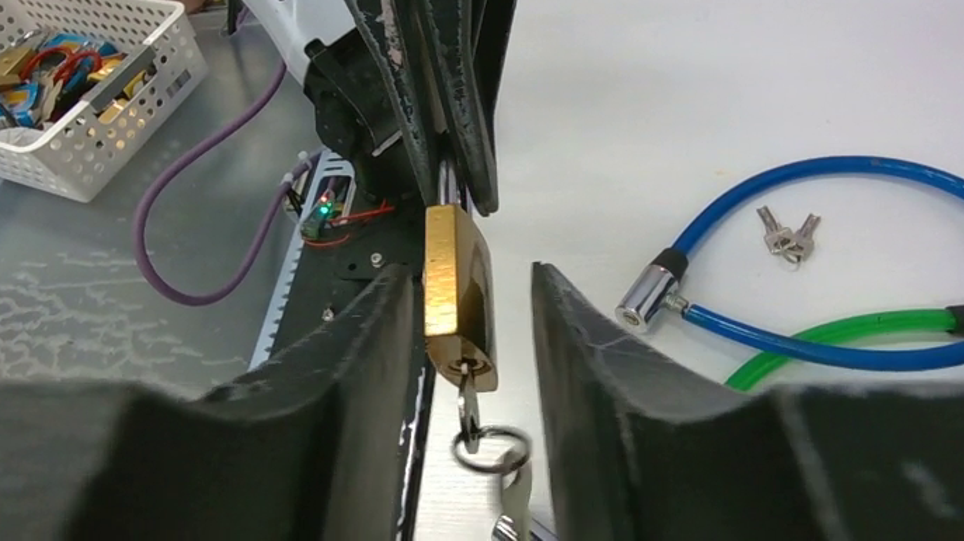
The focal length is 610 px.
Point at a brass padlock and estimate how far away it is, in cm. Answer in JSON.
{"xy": [458, 289], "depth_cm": 12.6}
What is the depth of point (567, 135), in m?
0.52
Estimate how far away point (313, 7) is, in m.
0.39
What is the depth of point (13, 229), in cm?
55.3
